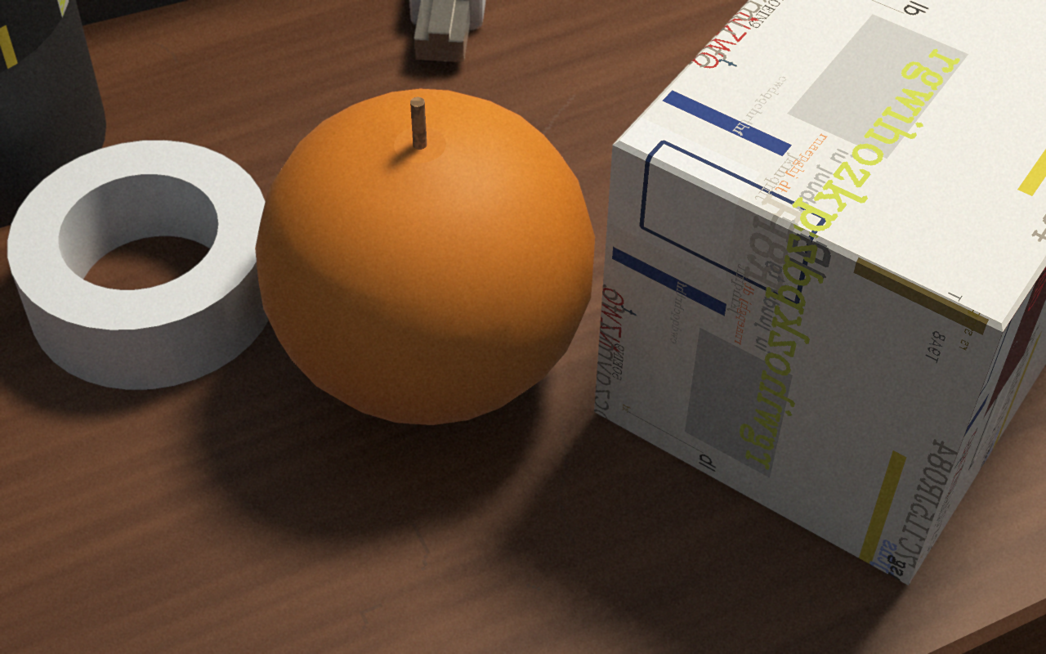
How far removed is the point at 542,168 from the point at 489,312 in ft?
0.096

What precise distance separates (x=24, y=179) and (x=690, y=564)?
16.4 cm

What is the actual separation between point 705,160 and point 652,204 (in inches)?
0.50

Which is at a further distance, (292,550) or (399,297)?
(292,550)

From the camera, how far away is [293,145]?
0.370m

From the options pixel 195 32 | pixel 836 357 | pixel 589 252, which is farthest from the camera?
pixel 195 32

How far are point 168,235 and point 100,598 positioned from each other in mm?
90

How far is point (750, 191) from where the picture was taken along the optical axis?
0.257m

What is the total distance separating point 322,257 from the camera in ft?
0.924

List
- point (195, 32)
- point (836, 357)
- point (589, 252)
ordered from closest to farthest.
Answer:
point (836, 357) < point (589, 252) < point (195, 32)

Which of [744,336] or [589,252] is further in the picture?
[589,252]

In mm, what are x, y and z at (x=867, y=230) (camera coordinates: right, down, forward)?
(54, -15, 252)

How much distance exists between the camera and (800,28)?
11.11 inches

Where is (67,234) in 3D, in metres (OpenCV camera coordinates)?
(-0.093, -0.019, 0.332)

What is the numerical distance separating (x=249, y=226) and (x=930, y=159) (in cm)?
13.8

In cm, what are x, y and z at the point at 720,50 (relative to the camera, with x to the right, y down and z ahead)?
(3.4, -4.8, 27.8)

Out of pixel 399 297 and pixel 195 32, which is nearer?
pixel 399 297

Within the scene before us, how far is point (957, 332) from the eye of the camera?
0.246m

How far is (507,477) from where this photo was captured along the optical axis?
1.024 ft

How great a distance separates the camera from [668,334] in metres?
0.290

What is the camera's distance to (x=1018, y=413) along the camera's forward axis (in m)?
0.323

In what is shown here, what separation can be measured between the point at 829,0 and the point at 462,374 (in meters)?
0.093

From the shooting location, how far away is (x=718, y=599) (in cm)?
29.6
